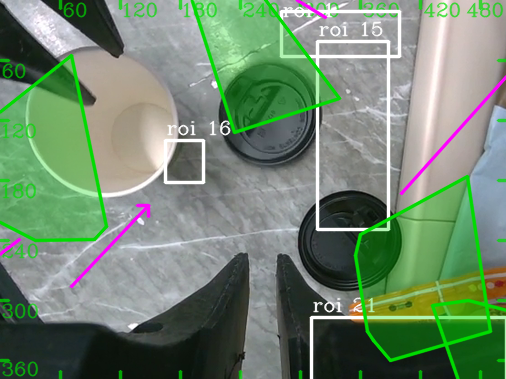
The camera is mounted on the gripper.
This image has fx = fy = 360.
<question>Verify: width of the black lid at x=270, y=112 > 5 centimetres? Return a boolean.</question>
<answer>True</answer>
